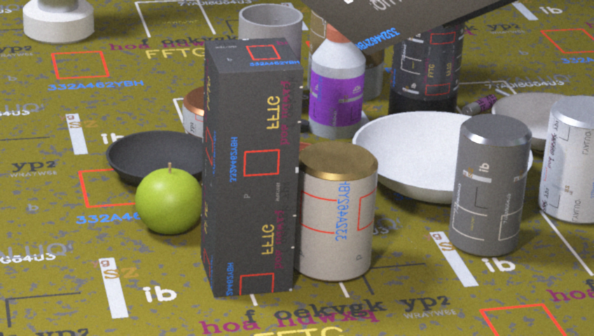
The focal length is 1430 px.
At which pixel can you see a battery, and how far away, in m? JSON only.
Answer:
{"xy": [479, 106], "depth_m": 1.625}

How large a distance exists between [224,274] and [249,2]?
748 millimetres

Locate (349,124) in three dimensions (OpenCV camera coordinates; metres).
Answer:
(0.057, -0.047, 1.553)

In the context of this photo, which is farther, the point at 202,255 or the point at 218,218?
the point at 202,255

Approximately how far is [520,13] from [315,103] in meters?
0.498

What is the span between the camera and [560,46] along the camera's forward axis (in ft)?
6.018

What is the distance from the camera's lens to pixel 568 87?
1.716 m

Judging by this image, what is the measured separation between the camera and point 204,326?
1.215 metres

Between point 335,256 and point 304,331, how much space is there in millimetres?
87

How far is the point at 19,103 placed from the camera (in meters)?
1.602

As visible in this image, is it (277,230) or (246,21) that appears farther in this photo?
(246,21)

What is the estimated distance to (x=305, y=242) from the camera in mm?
1276

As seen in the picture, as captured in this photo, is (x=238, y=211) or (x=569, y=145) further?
(x=569, y=145)

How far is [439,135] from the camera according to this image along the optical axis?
1532 millimetres

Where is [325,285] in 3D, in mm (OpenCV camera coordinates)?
(25, 105, 1284)

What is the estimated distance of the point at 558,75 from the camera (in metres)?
1.748

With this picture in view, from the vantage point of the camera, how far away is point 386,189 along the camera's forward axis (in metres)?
1.457

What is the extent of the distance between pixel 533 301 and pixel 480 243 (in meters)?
0.083

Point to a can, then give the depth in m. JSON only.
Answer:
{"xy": [489, 185], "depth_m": 1.303}
